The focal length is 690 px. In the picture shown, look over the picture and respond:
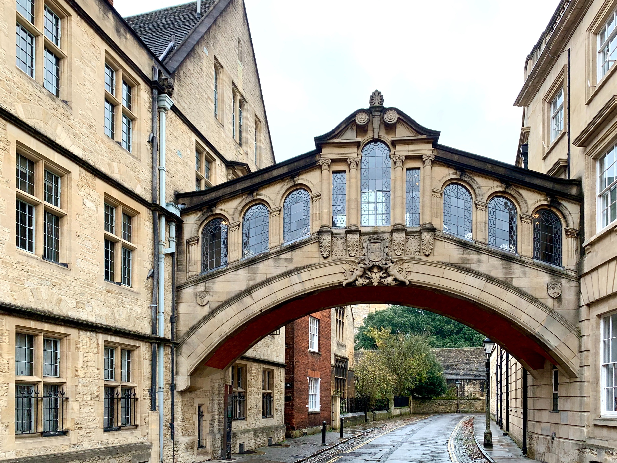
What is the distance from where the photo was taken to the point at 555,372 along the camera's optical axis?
58.0 ft

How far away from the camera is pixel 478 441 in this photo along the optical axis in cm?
2673

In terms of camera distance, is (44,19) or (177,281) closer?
(44,19)

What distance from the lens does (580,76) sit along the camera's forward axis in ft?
52.6

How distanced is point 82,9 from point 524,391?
16600 mm

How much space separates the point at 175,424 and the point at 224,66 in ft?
39.3

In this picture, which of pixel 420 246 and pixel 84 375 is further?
pixel 420 246

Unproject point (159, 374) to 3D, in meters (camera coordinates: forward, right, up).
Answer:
(16.36, -3.56, -3.42)

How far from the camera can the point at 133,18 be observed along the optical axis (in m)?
25.0

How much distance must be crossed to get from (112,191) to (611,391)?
11116mm

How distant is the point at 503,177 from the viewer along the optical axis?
16.8m

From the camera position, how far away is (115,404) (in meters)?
14.4

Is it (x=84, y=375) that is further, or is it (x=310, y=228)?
(x=310, y=228)

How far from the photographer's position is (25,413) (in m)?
11.4

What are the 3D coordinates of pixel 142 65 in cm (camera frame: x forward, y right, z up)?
(1638, -397, 397)

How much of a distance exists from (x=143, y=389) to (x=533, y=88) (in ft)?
47.9

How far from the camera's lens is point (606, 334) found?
47.4ft

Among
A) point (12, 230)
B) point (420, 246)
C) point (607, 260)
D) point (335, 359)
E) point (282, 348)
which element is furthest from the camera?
point (335, 359)

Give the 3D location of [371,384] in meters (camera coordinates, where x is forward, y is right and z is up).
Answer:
(44.97, 4.13, -10.05)

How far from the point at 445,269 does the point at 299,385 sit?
568 inches

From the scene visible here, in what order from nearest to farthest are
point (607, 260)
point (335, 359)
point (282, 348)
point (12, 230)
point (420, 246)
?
point (12, 230) < point (607, 260) < point (420, 246) < point (282, 348) < point (335, 359)

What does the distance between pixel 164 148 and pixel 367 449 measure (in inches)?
537

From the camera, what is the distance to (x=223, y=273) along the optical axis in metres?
17.7
